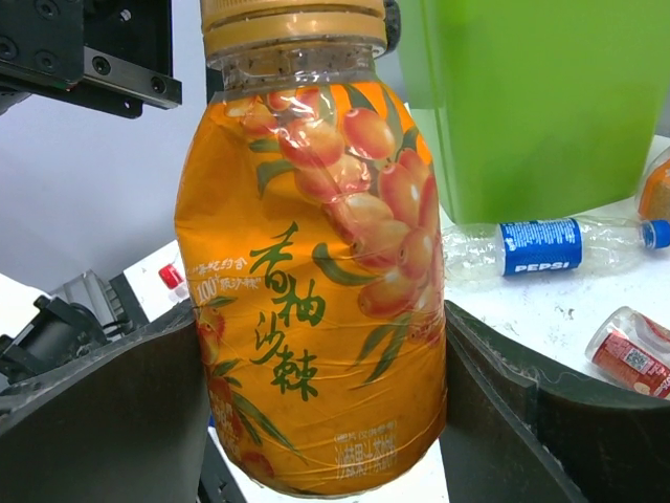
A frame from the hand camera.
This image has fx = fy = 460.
- Pretend the robot grabs the blue label at x=540, y=241 and brings it to the orange juice bottle at x=309, y=225. Does the gripper carry it left or right in the frame?
- left
- With the gripper camera view in mind, would the blue label at x=540, y=241 be wider than 0.03 m? (Y/N)
- Y
- If someone dragged the blue label at x=540, y=241 to the orange juice bottle at x=309, y=225, would that drag bring the object closer to the camera or farther from it?
- closer
